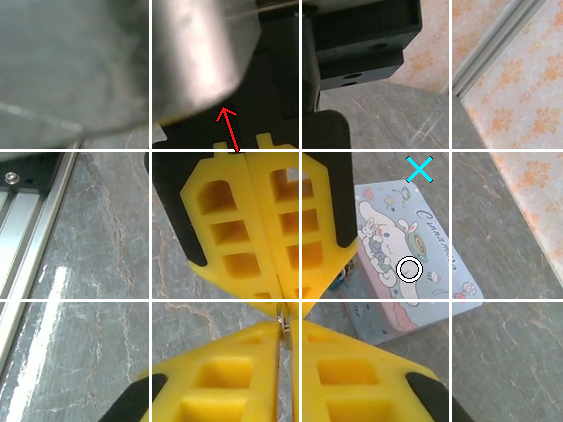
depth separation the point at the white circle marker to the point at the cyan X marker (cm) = 22.1
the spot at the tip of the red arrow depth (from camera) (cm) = 8.5
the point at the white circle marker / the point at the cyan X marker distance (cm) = 27.5
